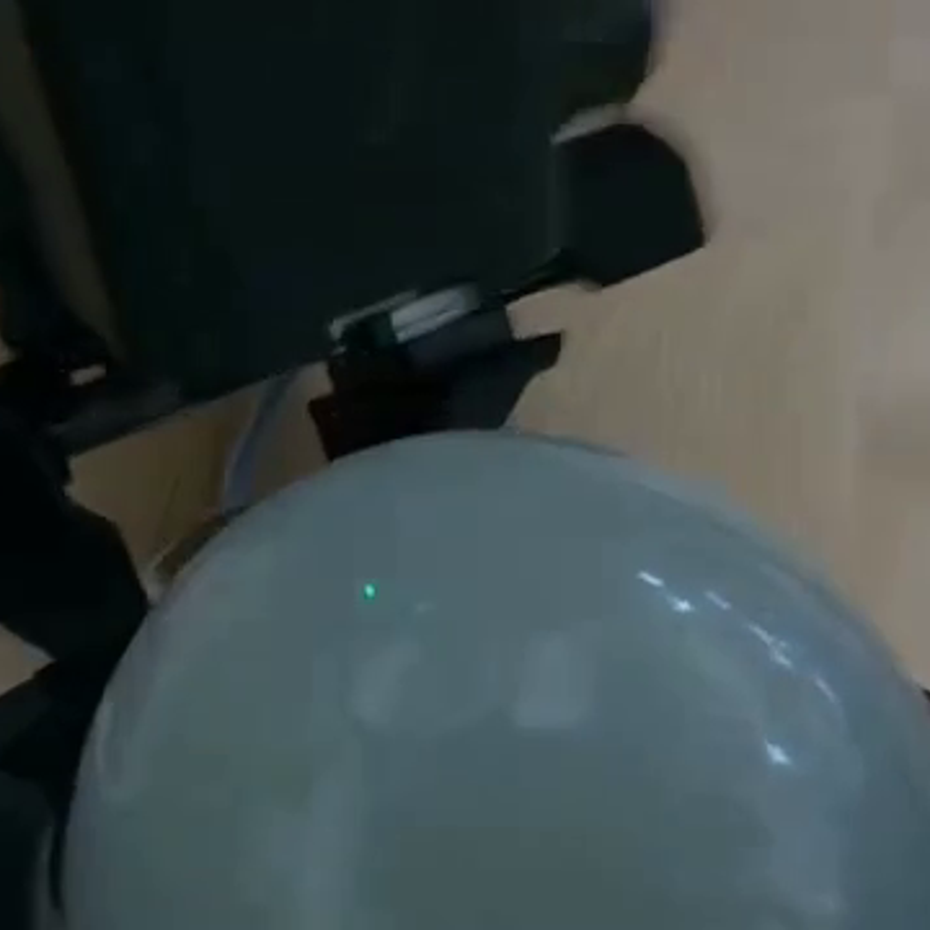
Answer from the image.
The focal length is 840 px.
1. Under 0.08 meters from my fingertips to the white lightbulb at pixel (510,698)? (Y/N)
Y
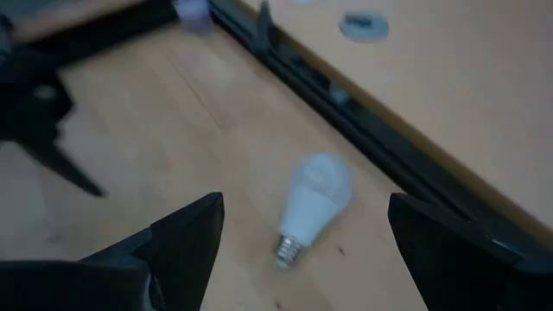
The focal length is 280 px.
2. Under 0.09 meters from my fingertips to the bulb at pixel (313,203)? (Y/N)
N
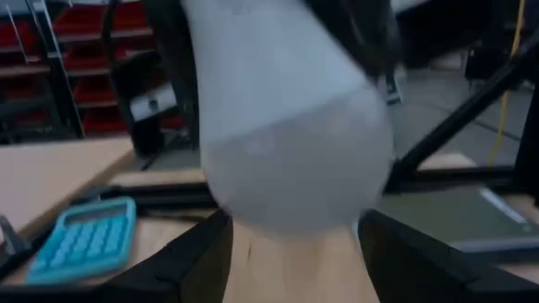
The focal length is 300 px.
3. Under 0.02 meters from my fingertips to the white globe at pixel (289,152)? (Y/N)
N
